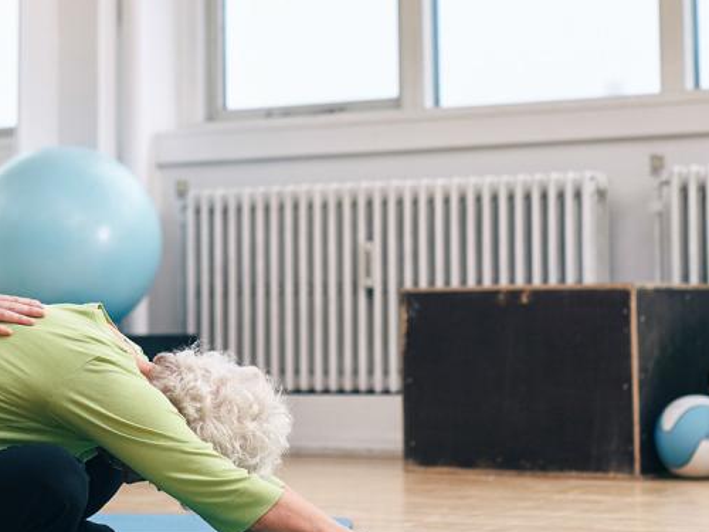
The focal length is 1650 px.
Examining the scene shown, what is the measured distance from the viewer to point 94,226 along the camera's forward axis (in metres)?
4.50

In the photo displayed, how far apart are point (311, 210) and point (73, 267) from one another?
3.74 feet

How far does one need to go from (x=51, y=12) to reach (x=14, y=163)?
3.58 feet

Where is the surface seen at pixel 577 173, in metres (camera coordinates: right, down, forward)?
(0.66, -0.28, 5.03)

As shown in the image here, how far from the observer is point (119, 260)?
181 inches

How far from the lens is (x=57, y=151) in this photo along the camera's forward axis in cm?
467

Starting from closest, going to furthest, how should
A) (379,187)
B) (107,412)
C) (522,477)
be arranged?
(107,412), (522,477), (379,187)

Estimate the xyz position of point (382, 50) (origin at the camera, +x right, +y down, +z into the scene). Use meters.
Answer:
(0.09, -0.73, 5.63)

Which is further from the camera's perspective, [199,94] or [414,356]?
[199,94]

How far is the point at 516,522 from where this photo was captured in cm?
321

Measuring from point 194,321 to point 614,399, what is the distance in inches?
65.1

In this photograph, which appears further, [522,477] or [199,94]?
[199,94]

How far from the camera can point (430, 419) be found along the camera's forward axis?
15.2ft

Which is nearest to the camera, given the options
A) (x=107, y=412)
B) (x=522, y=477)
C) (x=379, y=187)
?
(x=107, y=412)

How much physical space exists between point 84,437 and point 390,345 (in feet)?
10.8

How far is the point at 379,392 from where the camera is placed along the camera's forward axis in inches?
208

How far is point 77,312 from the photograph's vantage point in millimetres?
2036

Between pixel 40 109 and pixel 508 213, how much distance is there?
1591 millimetres

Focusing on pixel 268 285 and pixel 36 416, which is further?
pixel 268 285

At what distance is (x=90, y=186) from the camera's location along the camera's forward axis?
15.0ft

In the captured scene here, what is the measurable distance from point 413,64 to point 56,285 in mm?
1625

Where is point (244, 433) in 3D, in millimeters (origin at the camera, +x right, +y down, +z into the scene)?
(-130, 198, 1953)

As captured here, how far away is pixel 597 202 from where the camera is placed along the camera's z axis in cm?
504
